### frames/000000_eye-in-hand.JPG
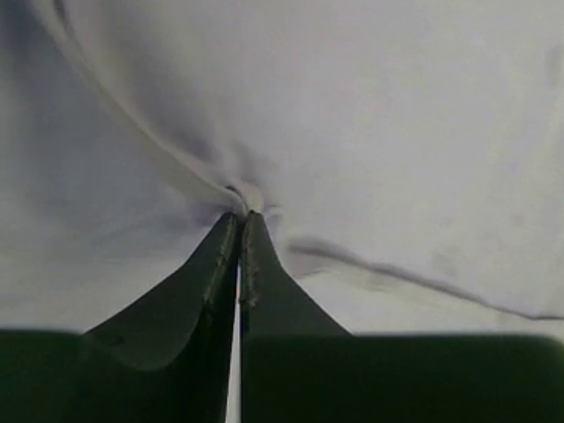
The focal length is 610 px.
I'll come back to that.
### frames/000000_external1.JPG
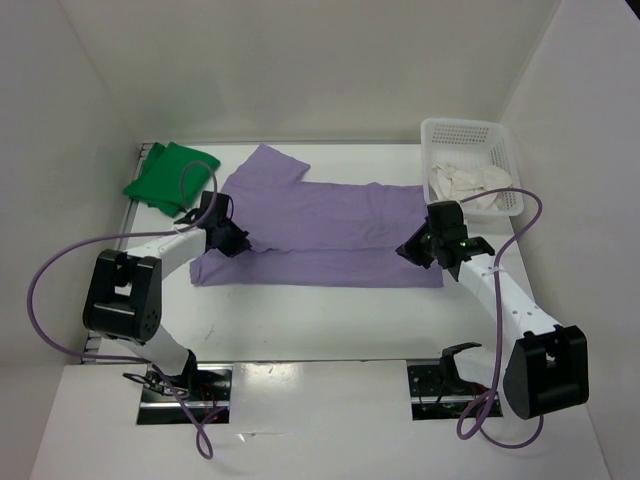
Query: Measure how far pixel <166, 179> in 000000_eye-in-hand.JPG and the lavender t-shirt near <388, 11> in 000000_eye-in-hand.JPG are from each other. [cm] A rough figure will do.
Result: approximately 9 cm
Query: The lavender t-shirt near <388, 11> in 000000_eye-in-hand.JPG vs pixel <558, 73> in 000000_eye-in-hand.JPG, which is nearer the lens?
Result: the lavender t-shirt near <388, 11> in 000000_eye-in-hand.JPG
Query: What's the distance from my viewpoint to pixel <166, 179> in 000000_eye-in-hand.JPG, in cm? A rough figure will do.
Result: approximately 19 cm
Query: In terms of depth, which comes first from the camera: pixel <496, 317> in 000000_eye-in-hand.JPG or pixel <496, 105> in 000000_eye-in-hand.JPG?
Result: pixel <496, 105> in 000000_eye-in-hand.JPG
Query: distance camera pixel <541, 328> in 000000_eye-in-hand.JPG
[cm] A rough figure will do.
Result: approximately 42 cm
